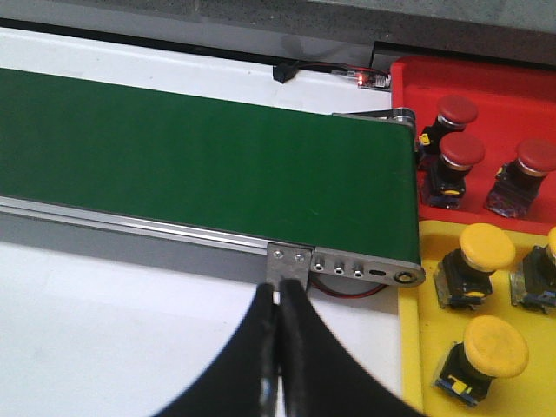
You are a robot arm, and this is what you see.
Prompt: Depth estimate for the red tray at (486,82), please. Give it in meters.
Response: The red tray at (486,82) is at a depth of 0.526 m.

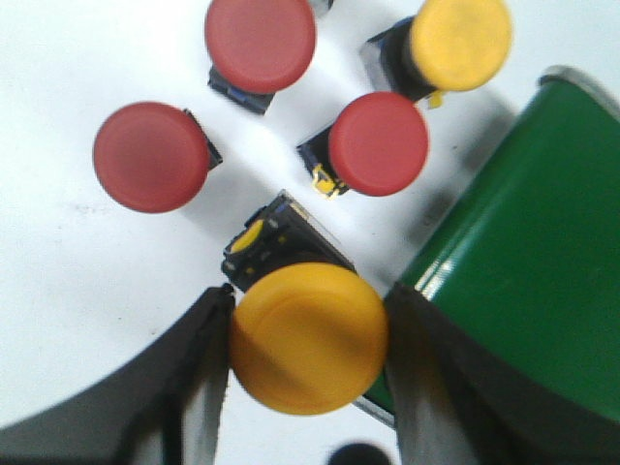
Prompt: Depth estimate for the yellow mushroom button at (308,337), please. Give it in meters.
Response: The yellow mushroom button at (308,337) is at a depth of 0.112 m.

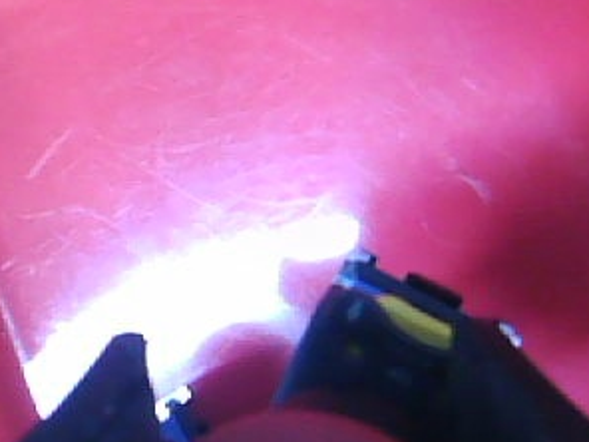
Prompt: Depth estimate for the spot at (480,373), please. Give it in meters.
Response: The spot at (480,373) is at a depth of 0.101 m.

